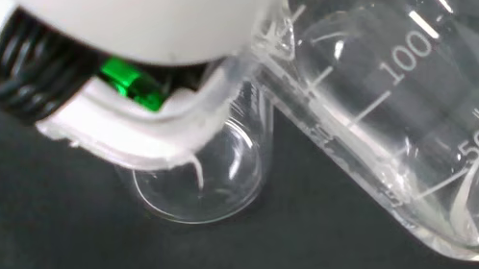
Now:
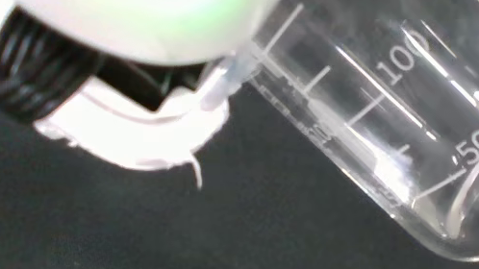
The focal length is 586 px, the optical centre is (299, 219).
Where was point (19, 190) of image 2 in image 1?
[91, 256]
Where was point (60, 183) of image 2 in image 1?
[128, 246]
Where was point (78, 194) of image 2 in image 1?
[145, 255]
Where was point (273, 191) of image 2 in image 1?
[339, 235]
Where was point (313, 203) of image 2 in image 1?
[382, 243]
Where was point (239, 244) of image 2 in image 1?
out of view
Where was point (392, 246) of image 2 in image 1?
out of view
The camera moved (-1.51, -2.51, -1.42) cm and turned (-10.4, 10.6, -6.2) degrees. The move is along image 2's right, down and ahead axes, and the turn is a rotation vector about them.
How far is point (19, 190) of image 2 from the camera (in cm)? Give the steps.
In image 1: (91, 256)
Lens distortion: small
Corrected for the turn = (91, 256) rotated by (10.4, -10.6, 6.2) degrees = (-41, 116)
Disparity in y = 116 - 190 = -74 px
Pixels from centre = 116 - 219 = -103 px
Depth = (focal length · move down - pixels from centre · move ahead) / disparity = (586 · (-2.51) - (-103) · (-1.42)) / (-74) = (-1470.86 - 146.26) / (-74) = -1617.12 / (-74) = 21.9 cm
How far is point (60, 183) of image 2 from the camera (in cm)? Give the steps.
In image 1: (128, 246)
Lens distortion: small
Corrected for the turn = (128, 246) rotated by (10.4, -10.6, 6.2) degrees = (3, 110)
Disparity in y = 110 - 183 = -73 px
Pixels from centre = 110 - 219 = -109 px
Depth = (focal length · move down - pixels from centre · move ahead) / disparity = (586 · (-2.51) - (-109) · (-1.42)) / (-73) = (-1470.86 - 154.78) / (-73) = -1625.64 / (-73) = 22.3 cm
